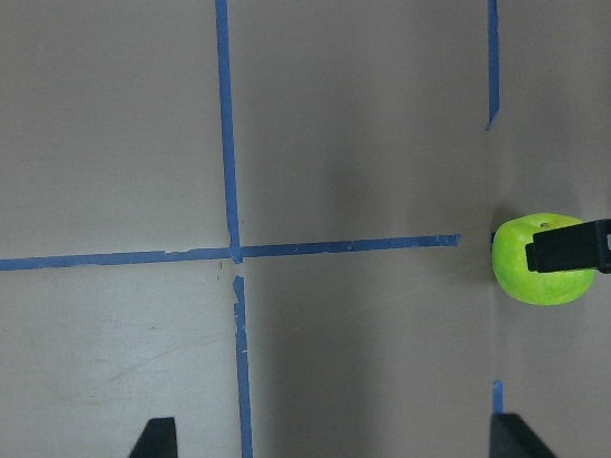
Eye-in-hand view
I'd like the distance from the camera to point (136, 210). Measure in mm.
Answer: 450
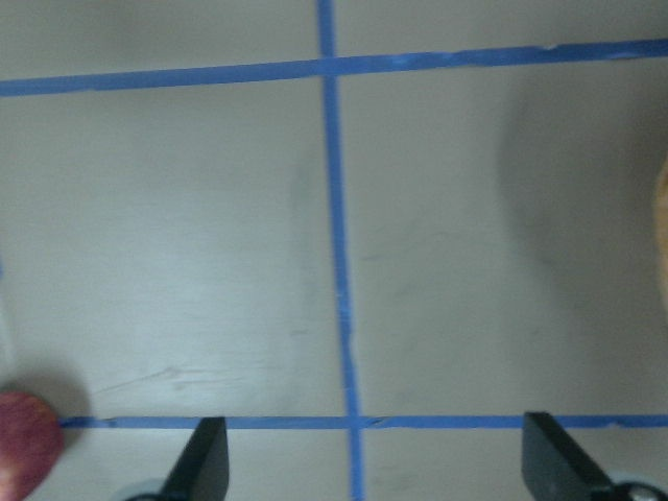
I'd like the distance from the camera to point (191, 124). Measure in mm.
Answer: 302
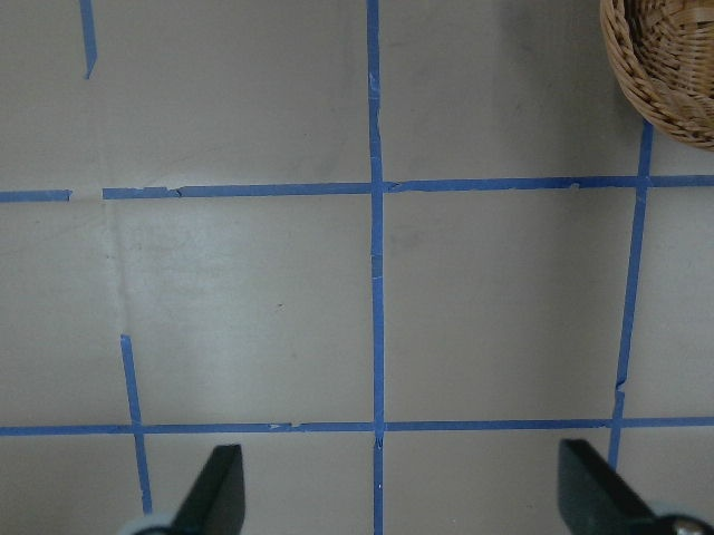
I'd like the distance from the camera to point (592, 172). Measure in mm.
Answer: 458
